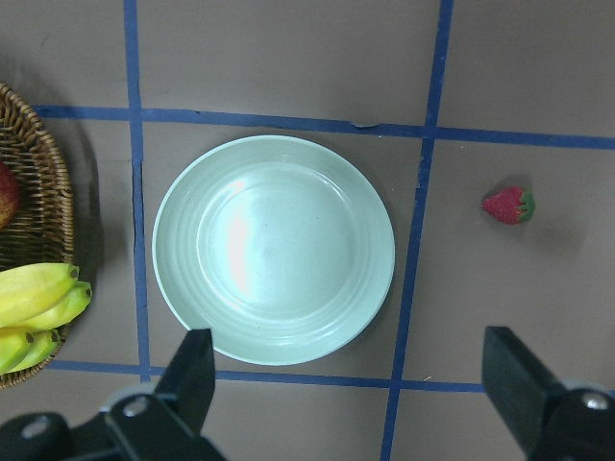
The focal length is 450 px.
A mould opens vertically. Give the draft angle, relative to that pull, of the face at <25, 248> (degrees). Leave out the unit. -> 87
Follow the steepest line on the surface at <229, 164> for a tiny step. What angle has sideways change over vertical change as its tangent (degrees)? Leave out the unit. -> 64
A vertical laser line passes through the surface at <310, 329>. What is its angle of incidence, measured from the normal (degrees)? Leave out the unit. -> 21
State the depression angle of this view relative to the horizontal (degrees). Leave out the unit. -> 74
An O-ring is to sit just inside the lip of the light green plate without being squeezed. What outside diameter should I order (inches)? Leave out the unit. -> 7
